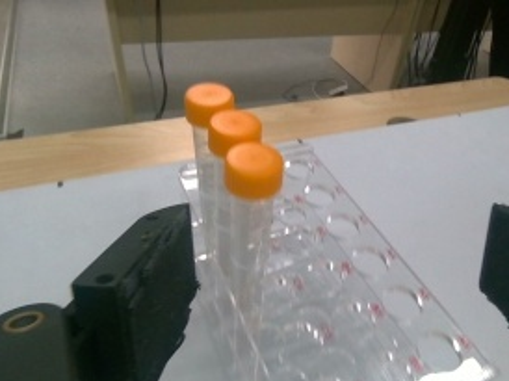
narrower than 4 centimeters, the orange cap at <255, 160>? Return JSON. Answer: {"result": true}
